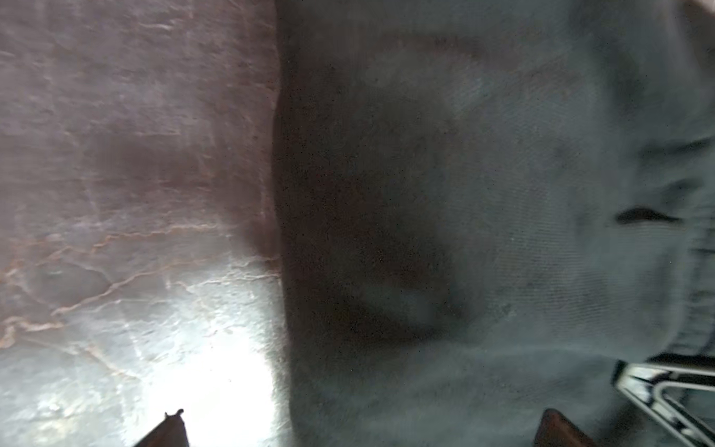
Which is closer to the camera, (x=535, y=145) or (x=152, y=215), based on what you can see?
(x=535, y=145)

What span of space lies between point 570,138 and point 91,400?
0.605ft

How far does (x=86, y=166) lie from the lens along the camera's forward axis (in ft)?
0.401

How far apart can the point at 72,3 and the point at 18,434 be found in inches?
5.35

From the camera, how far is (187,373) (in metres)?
0.141

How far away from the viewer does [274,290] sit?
0.502 feet

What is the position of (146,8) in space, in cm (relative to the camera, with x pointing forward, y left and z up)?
(12.5, 7.3, 6.9)

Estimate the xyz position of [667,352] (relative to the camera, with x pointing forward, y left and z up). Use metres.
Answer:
(0.133, -0.119, -0.046)

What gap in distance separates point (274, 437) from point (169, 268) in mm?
85

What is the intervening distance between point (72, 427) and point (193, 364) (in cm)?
4.2

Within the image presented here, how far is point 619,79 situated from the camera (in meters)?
0.113

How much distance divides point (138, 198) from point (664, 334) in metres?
0.198

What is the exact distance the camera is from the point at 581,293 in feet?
0.378

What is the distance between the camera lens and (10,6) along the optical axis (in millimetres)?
111

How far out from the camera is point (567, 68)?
11.0 cm

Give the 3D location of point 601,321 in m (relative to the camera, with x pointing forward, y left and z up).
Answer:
(0.119, -0.083, -0.031)

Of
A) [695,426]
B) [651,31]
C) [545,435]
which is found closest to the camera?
[545,435]

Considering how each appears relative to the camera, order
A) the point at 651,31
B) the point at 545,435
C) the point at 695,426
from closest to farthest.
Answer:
1. the point at 545,435
2. the point at 651,31
3. the point at 695,426

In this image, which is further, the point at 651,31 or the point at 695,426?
the point at 695,426

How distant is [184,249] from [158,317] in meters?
0.026

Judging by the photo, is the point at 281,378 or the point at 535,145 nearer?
the point at 535,145

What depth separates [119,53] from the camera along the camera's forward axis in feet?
0.404

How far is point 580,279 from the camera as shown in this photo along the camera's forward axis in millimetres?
114
